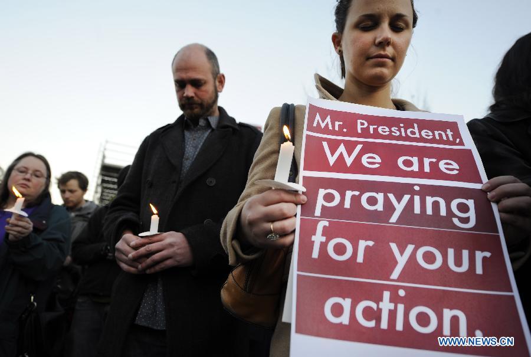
What depth does the camera see the spot at (130, 273) at? Give it in metres. Format: JSON
Answer:
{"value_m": 1.60}
distance from camera to the eyeglasses @ (32, 173)? Give it in metres. Format: JSON
Answer:
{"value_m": 2.63}
Next, the distance between the coat collar @ (338, 91) and the eyeglasses @ (32, 173). Give it in metres. Format: JSON
Answer:
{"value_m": 1.72}
Estimate depth: the lit candle held in hand @ (285, 158). Give it in metres. Format: JSON
Answer:
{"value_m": 0.96}
